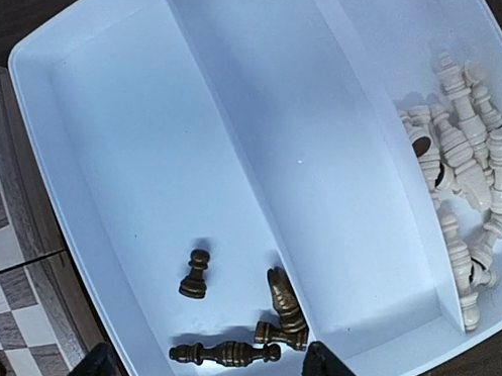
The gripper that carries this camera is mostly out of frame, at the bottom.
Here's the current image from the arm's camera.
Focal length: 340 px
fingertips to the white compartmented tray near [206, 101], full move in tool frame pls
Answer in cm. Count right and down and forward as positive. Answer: (-0.1, -4.9, 13.6)
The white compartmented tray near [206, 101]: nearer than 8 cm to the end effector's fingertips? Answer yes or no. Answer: No.
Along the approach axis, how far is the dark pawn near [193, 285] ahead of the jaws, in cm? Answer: 8.7
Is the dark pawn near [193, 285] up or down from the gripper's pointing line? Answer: down
